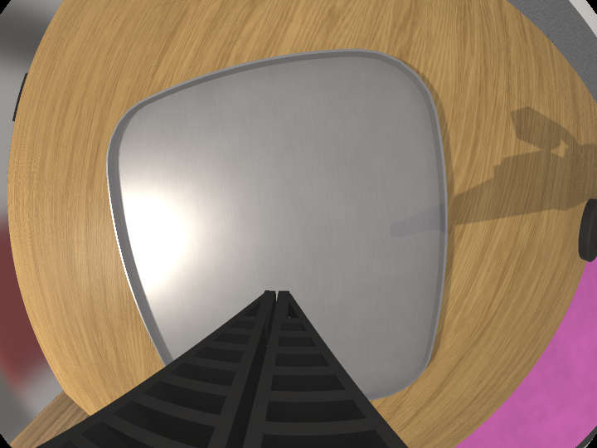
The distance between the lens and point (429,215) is 5.7 inches.
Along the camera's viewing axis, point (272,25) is 5.1 inches out.
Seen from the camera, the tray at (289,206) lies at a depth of 5.9 inches.
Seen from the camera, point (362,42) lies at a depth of 5.0 inches.
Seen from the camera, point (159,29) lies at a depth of 5.1 inches.
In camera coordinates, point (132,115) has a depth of 5.7 inches.
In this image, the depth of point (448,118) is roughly 5.2 inches.
